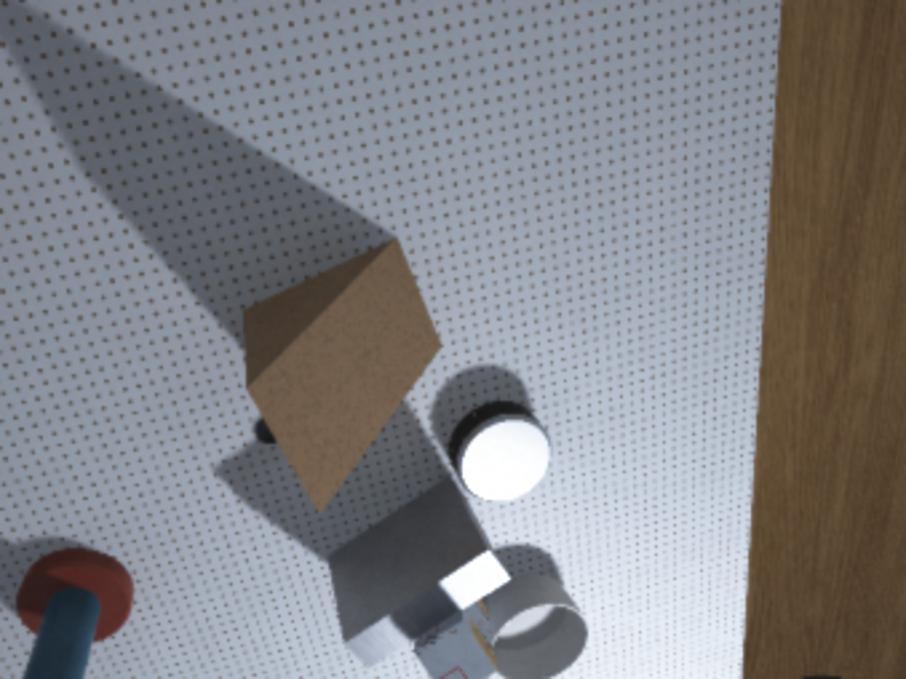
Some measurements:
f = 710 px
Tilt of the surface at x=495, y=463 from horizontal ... 0 deg
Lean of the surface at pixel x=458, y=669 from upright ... 62 deg
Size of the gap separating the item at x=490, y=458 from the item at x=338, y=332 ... 6.4 cm
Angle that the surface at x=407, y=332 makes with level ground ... 49 deg
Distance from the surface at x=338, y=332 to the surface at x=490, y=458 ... 19.3 cm
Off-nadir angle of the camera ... 26 deg
